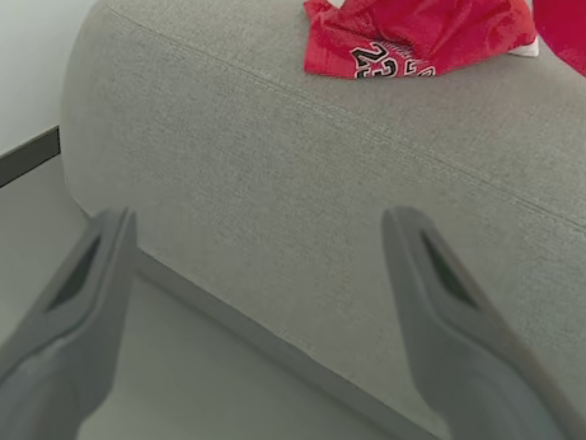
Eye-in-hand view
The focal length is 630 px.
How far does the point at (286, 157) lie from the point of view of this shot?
about 45.9 cm
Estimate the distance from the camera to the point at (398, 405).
about 52.6 cm
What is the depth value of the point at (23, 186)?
about 80.6 cm
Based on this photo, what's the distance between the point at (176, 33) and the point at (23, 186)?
about 42.2 cm
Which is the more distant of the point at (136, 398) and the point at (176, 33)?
the point at (136, 398)
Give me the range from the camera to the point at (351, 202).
about 44.5 cm
